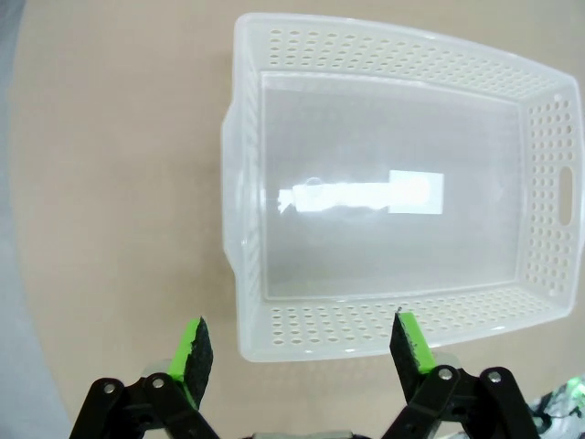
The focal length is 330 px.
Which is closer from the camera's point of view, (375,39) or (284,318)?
(375,39)

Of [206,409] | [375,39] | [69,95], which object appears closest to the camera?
[375,39]

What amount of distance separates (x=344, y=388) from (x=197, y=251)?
18.3 centimetres

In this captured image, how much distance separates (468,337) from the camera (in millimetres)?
204

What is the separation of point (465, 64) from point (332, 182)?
143 mm

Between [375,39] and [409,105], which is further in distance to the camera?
[409,105]

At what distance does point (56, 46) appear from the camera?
0.222 m

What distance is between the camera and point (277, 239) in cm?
26.0

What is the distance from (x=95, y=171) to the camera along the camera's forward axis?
24.2cm

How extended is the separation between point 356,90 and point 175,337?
258 millimetres

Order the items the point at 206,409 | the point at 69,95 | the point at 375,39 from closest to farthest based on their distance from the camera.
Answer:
the point at 375,39, the point at 69,95, the point at 206,409

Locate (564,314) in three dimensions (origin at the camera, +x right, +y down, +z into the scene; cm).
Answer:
(24.2, 8.0, 21.4)

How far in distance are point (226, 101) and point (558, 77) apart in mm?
279

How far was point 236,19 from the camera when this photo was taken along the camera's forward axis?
0.772 feet

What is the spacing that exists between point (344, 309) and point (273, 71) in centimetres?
19.5

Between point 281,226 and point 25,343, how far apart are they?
30.7cm

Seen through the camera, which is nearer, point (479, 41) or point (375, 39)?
point (375, 39)

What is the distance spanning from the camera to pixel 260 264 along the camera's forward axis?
0.849 feet

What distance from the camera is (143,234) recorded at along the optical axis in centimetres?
25.2

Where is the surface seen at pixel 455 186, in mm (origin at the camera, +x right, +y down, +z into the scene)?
(144, -33, 267)

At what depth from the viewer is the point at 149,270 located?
0.256m

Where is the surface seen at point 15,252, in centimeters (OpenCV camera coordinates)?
(-27.2, 2.8, 24.4)

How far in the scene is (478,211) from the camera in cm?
27.2
